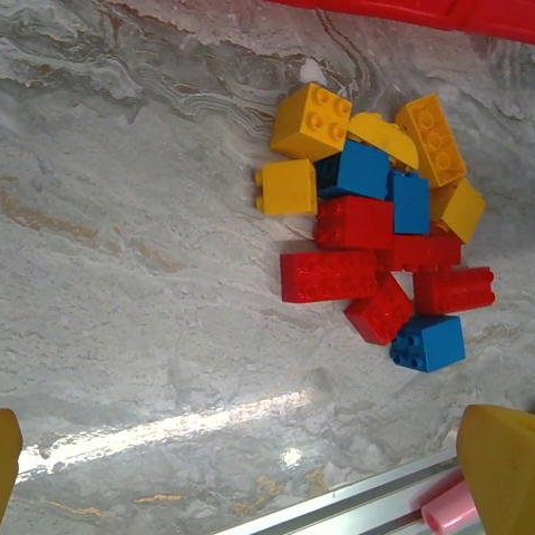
Sliding a ruler held flat across the picture from its top edge downward, which of the blue brick near (x=427, y=344) or the yellow brick near (x=312, y=116) does the ruler reach first?

the yellow brick

If the orange-yellow brick near (x=288, y=183) got shoved toward the blue brick near (x=427, y=344), would it move to the right from the camera's view?

yes

If I exchange the positions of the orange-yellow brick near (x=288, y=183) and the blue brick near (x=427, y=344), which way does the blue brick near (x=427, y=344) travel in this photo, left or right?

left

Would you disagree or agree that, from the camera's view, the yellow brick near (x=312, y=116) is not on the gripper's left?

agree

